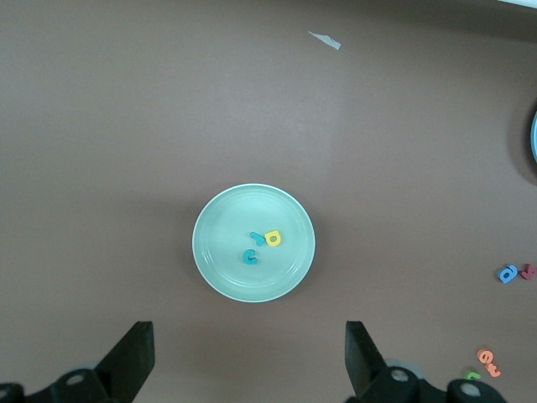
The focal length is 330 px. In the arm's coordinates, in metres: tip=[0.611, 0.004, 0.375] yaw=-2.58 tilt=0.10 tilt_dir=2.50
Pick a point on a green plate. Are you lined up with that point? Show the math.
Green plate: pixel (247, 209)
Going straight down, the gripper lands at: (257, 203)
Gap right in the image ≈ -0.016 m
Gap up in the image ≈ -0.010 m
Image right, in the arm's axes = (cos(yaw), sin(yaw)) = (cos(-2.58), sin(-2.58)) = (-0.846, -0.533)
Image up, in the arm's axes = (-sin(yaw), cos(yaw)) = (0.533, -0.846)
Move = gap right · image right + gap up · image up = -0.016 · (-0.846, -0.533) + (-0.010) · (0.533, -0.846) = (0.008, 0.017) m
Goal = tip + move = (0.611, 0.004) + (0.008, 0.017) = (0.619, 0.021) m
Distance to move = √(0.008² + 0.017²) = 0.019 m
Lined up (within 0.02 m)? 0.019 < 0.02, so yes
